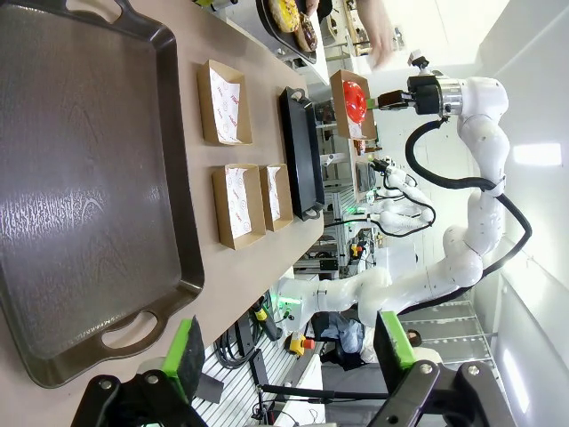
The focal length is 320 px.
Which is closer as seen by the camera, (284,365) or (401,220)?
(284,365)

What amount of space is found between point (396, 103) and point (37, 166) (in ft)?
2.131

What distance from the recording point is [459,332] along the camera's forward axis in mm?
3921

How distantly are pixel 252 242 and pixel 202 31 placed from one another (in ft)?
1.347

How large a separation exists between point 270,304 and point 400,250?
73.65 inches

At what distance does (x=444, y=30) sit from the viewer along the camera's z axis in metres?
3.403

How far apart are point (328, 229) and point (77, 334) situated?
2.291 m

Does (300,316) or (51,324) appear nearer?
(51,324)

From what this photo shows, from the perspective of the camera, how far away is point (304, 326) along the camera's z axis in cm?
118.6

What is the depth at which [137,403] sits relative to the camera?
8.2 cm

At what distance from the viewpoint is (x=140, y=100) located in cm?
36.8

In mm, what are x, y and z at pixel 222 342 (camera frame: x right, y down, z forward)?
(-155, 315, 768)

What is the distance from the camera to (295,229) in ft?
2.958

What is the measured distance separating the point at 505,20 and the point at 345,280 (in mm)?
3496

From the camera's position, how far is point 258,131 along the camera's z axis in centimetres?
70.7

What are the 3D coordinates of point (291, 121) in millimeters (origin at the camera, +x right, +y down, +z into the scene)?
(21, -270, 874)

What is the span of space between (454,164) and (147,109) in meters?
4.596

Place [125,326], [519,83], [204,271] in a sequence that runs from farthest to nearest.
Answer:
[519,83] > [204,271] > [125,326]

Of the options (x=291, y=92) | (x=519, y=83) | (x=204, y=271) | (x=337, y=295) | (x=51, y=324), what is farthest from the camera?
(x=519, y=83)

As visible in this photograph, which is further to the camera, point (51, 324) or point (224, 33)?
point (224, 33)

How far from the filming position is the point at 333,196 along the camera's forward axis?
2.614 m

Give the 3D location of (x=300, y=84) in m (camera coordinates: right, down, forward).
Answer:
(0.060, -0.470, 1.066)

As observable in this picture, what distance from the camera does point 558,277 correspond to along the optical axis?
82.53 inches
